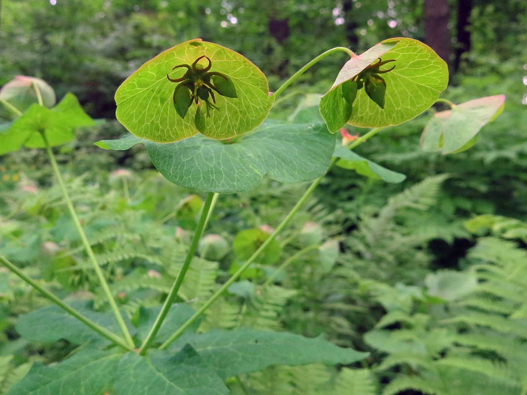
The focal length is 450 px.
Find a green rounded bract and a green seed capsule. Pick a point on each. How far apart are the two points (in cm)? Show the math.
Green rounded bract: pixel (161, 101), depth ≈ 9.3 cm
Green seed capsule: pixel (376, 90), depth ≈ 9.3 cm
Difference across the image ≈ 4.4 cm
Depth difference = 9.3 − 9.3 = 0.0 cm
Straight-line distance = √(difference across the image² + depth difference²) = √(4.4² + 0.0²) = 4.4 cm
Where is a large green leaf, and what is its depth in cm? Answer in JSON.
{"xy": [240, 157], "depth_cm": 9.6}
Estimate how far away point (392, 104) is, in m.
0.101
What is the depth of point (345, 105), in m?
0.097
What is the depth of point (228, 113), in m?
0.095
